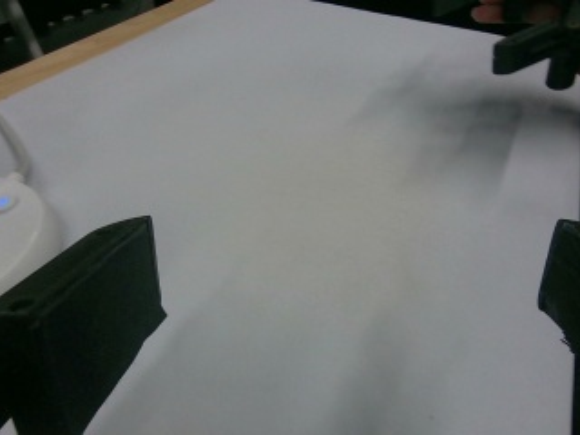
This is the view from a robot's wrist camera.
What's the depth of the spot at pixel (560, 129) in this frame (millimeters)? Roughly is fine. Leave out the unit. 344
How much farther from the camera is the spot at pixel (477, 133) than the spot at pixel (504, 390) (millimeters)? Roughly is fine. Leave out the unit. 155
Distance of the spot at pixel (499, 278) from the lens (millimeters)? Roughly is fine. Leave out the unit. 234
